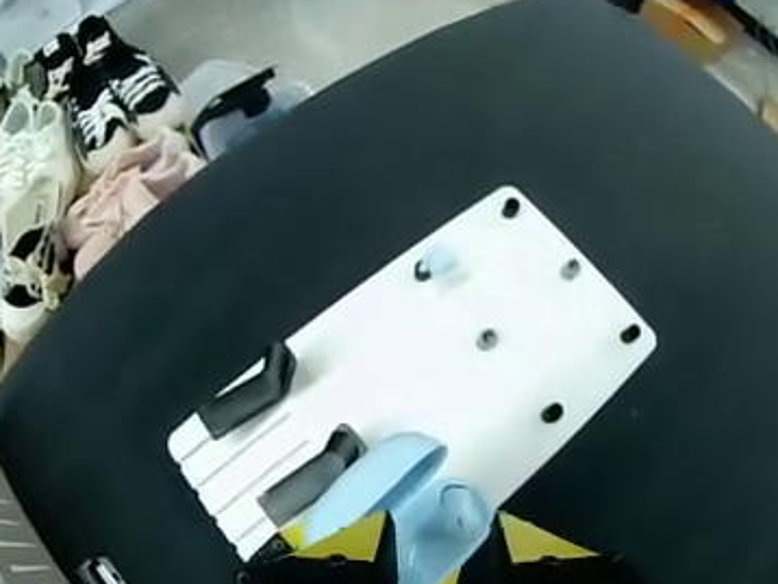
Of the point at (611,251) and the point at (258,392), the point at (258,392) is higher.
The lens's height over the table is 28 cm.
